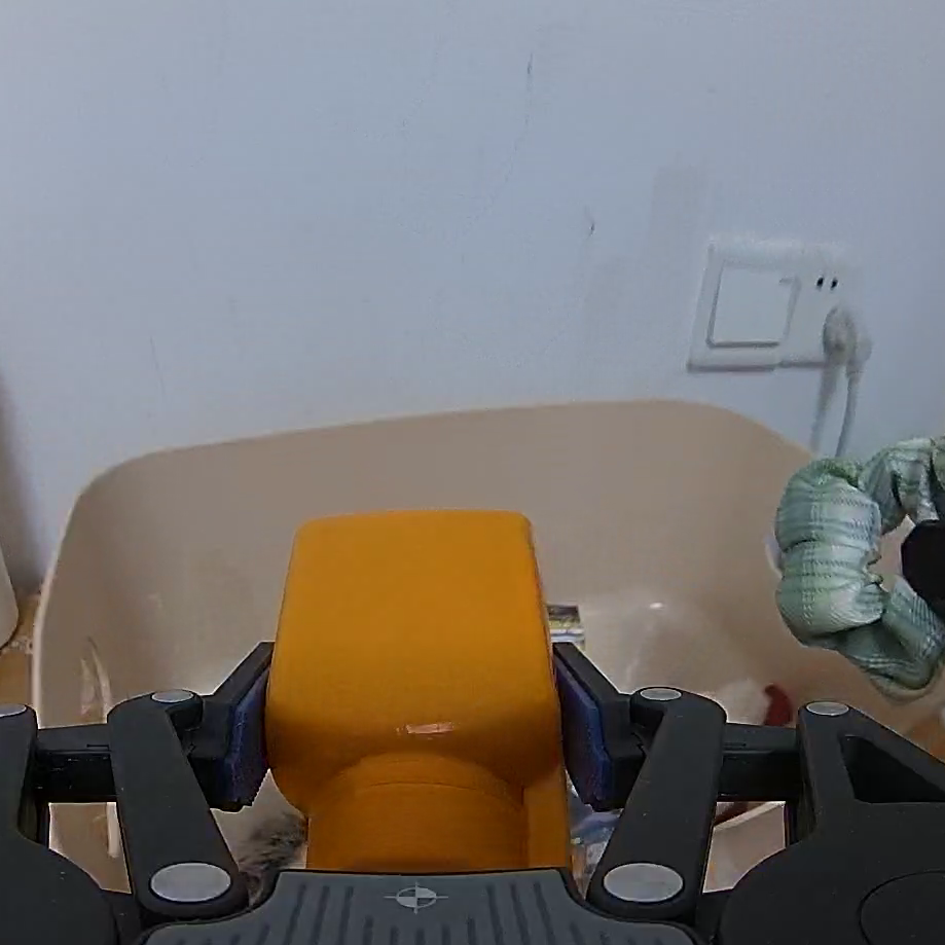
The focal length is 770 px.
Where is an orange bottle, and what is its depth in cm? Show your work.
Position in the image: (410, 626)
Opposite edges: (265, 700), (555, 685)
Span in the image = sqrt((555 - 265)**2 + (700 - 685)**2) = 290 px
Real span ~ 4.5 cm
Depth = focal length * real span / span in the image = 770 * 4.5 / 290 = 11.9 cm
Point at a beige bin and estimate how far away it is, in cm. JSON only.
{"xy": [626, 462], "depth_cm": 34.9}
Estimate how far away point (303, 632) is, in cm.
12.2
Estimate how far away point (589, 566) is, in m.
0.369
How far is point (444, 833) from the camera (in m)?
0.094
